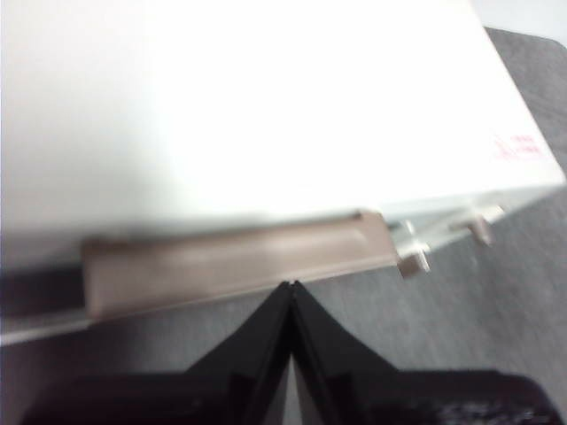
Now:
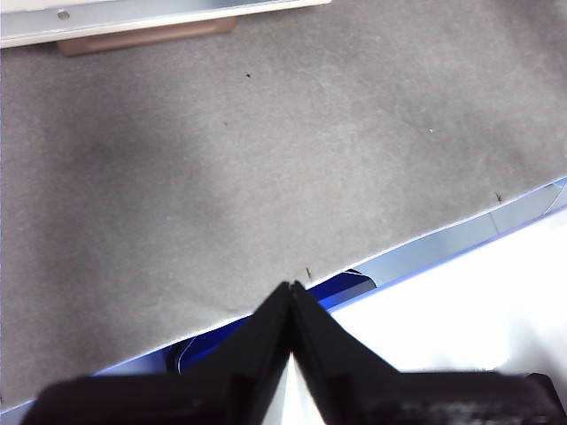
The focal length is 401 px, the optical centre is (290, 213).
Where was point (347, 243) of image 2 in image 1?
out of view
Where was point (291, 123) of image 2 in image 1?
out of view
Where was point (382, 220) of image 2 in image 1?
out of view
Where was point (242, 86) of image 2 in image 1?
out of view
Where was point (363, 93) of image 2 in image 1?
out of view
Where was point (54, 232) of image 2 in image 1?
out of view
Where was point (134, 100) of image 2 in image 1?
out of view
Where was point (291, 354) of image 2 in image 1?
on the gripper
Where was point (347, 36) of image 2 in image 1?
out of view
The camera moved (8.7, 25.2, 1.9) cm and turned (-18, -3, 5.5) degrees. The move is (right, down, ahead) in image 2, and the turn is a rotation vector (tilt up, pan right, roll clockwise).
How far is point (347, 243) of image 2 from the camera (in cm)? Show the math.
In image 1: out of view, so can't triangulate
Depth by eye ≈ 34.1 cm
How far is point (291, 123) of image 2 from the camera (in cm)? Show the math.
In image 1: out of view, so can't triangulate
Depth by eye ≈ 34.6 cm
